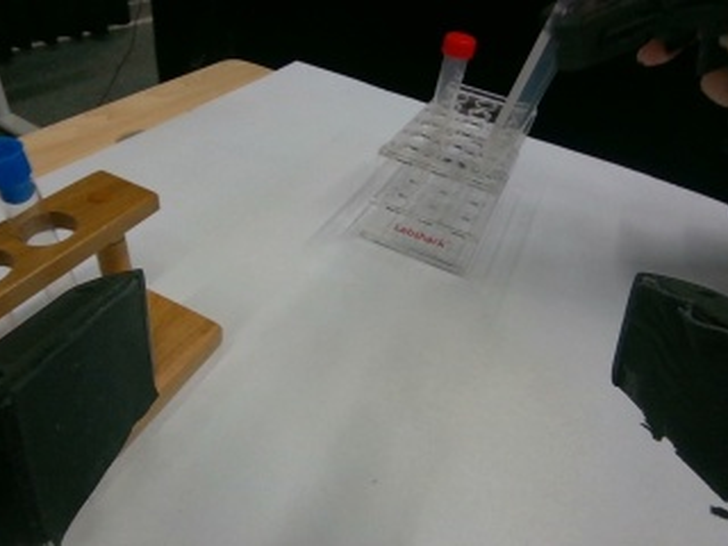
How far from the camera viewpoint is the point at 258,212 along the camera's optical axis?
1.206 feet

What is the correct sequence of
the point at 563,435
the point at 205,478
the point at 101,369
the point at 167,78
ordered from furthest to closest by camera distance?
the point at 167,78
the point at 563,435
the point at 205,478
the point at 101,369

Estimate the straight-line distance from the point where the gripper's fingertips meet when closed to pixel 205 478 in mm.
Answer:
149

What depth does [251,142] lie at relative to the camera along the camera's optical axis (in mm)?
448

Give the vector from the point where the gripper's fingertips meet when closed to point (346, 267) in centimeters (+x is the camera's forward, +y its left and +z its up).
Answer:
(22.3, 1.5, 1.2)

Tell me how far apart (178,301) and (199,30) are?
1378mm

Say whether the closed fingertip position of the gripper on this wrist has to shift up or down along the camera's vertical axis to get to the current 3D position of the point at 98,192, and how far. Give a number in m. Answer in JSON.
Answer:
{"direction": "up", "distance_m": 0.044}

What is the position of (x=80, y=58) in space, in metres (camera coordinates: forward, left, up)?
(2.025, 1.205, 0.915)

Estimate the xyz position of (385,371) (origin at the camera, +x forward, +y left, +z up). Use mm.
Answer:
(276, -12, -55)

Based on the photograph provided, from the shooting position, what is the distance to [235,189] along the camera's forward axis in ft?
1.264

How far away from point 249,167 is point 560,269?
0.856 ft

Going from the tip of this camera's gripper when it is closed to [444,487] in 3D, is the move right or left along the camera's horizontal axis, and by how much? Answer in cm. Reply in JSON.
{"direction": "right", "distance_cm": 3.4}

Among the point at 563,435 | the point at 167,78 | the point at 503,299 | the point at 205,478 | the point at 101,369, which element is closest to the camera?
the point at 101,369

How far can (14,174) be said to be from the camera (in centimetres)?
16.5

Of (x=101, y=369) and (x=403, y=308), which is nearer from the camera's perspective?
(x=101, y=369)

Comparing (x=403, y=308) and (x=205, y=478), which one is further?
(x=403, y=308)

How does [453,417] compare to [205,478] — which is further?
[453,417]

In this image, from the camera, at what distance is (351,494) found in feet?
0.723

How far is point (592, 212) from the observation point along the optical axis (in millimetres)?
447

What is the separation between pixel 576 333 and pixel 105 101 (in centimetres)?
194.1

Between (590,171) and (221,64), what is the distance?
460 millimetres

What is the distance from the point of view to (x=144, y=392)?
8.4 centimetres

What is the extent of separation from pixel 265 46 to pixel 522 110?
127.2 centimetres

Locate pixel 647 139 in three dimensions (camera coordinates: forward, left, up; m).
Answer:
(0.842, -0.468, 0.221)

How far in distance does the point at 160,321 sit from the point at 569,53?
247 mm

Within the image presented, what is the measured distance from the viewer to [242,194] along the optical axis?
38.1 cm

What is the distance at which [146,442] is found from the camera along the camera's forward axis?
221 mm
